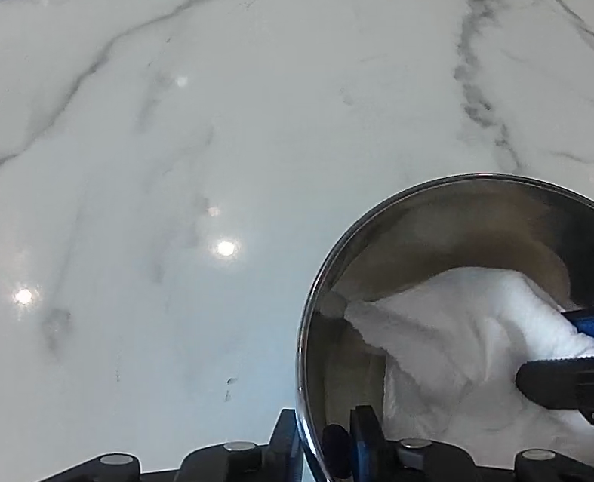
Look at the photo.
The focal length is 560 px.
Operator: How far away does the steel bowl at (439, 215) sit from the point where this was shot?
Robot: roughly 16.3 centimetres
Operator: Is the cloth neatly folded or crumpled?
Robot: The cloth is crumpled.
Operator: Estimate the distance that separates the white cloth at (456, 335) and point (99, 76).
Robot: roughly 23.8 centimetres
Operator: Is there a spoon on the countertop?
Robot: No, there is no spoon on the countertop.
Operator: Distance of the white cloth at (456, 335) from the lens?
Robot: roughly 16.3 centimetres
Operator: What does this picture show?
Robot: A black gripper holds the rim of a shiny metal bowl with a white cloth inside, on a white marble-patterned surface, while another dark gripper-like part reaches in from the right.
